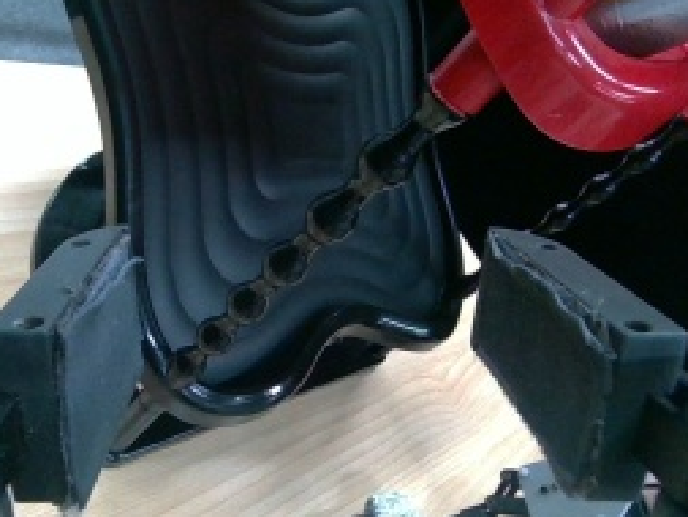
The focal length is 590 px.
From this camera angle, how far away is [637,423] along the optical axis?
3.34 inches

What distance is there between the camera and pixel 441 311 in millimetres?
440

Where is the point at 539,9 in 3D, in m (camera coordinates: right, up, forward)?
(0.043, 0.055, 0.139)

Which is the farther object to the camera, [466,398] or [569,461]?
[466,398]

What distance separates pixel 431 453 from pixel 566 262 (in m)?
0.435

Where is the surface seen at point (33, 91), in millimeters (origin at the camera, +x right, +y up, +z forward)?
(-249, 135, 451)

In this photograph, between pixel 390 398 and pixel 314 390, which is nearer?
pixel 314 390

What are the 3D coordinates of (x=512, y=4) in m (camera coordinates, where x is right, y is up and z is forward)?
(0.037, 0.057, 0.139)

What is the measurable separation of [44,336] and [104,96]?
0.231m

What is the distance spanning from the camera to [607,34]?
156 mm

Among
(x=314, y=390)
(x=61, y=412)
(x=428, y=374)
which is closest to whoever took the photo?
(x=61, y=412)

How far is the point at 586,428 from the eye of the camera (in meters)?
0.087

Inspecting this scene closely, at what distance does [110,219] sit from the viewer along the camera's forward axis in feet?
0.899

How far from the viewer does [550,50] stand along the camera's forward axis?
0.471 ft

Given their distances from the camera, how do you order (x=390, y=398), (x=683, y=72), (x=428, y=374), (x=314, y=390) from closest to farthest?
(x=683, y=72) → (x=314, y=390) → (x=390, y=398) → (x=428, y=374)

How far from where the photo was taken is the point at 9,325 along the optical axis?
0.070 metres

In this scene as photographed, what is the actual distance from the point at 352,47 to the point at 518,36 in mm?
280

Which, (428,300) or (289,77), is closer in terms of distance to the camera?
(289,77)

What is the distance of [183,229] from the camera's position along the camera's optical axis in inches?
11.61

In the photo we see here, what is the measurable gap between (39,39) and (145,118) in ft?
4.497

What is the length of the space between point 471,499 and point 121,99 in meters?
0.420

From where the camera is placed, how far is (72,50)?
1.444 meters

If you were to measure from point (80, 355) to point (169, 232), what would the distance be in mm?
219
